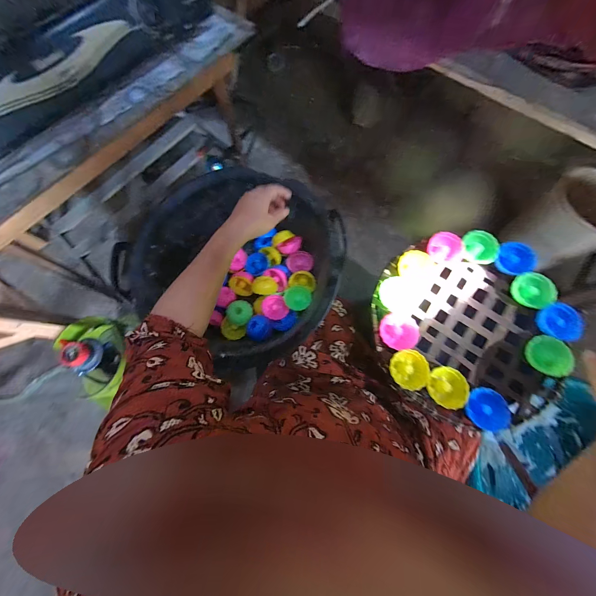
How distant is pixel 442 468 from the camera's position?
1.620ft

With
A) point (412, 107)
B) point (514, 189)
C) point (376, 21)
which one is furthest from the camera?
point (412, 107)

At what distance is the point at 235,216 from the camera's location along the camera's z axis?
382 mm

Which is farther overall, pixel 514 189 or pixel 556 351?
pixel 514 189

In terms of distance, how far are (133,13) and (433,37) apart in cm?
67.4

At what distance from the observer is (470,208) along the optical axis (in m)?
0.92

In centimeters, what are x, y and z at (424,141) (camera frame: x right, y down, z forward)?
(46.3, -57.5, 92.1)

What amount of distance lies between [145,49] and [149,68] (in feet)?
0.09

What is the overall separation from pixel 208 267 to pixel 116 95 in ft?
1.63

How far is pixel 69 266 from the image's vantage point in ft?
2.76

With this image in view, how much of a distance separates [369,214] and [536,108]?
0.48m

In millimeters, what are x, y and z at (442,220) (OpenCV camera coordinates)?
(570, -306, 987)

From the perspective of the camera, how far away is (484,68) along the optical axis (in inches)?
21.76

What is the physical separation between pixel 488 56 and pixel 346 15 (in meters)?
0.35

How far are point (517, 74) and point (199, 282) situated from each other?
766 mm

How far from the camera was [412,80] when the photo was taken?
0.83m

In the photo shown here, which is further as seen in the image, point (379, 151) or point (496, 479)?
point (379, 151)

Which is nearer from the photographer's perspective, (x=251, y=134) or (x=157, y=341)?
(x=157, y=341)

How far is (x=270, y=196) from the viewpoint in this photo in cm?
40.2

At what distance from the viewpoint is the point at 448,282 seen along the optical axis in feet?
1.55

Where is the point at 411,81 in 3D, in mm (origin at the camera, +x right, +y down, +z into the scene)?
(377, -721, 835)

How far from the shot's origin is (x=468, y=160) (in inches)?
34.59

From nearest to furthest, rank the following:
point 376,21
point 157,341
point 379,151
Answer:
point 157,341
point 376,21
point 379,151
